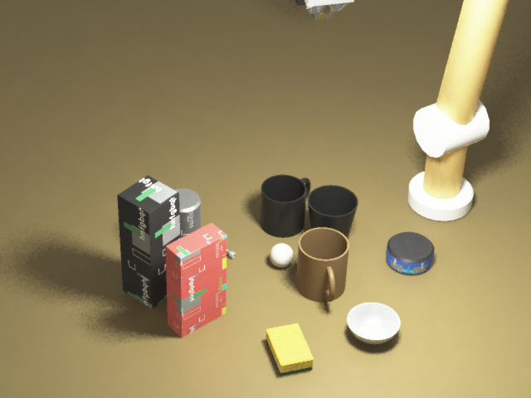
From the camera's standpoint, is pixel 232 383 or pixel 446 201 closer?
pixel 232 383

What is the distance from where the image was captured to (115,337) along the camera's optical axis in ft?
6.770

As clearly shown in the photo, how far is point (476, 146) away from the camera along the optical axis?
251.5 cm

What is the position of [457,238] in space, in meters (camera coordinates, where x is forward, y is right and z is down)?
(2.288, 0.356, 0.073)

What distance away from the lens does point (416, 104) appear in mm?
2625

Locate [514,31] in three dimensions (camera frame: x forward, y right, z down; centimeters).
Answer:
(287.1, 58.0, -38.9)

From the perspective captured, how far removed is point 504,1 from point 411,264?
489 mm

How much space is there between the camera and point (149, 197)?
6.605 feet

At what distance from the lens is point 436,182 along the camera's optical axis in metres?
2.302

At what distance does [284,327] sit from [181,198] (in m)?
0.301

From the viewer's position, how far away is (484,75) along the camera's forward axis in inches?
84.33

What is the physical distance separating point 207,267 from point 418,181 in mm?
543

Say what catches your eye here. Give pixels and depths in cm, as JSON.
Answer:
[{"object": "box", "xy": [196, 279], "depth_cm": 201.0}, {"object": "can", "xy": [410, 253], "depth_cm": 219.8}]

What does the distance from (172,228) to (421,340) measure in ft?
1.510

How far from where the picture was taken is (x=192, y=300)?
203.1cm

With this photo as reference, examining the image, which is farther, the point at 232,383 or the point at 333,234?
the point at 333,234

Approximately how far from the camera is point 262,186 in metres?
2.259

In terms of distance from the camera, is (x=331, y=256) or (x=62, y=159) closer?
(x=331, y=256)
